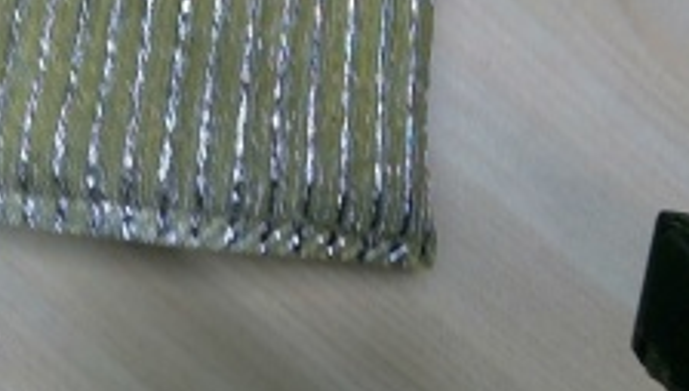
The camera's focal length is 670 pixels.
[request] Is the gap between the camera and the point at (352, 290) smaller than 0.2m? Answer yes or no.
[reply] yes
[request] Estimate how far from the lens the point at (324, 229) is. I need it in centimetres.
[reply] 12.7cm
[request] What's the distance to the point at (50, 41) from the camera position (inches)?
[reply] 4.8in
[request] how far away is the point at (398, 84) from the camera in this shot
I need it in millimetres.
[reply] 135mm
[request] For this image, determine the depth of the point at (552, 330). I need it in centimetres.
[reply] 14.5cm
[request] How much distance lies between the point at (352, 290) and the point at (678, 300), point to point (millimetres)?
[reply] 65mm
